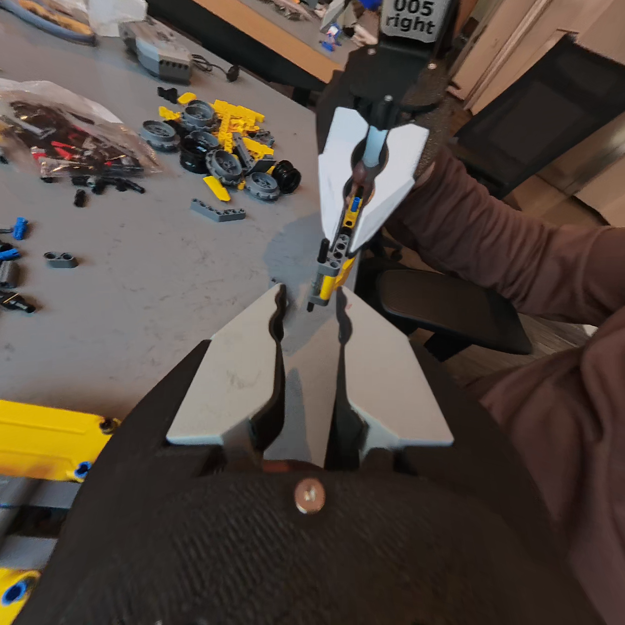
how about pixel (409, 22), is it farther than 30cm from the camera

no

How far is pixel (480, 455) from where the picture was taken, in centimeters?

6.0

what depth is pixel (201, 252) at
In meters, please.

0.227

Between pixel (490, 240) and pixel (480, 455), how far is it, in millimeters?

358

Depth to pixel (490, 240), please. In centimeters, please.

33.6

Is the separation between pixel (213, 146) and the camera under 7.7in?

no

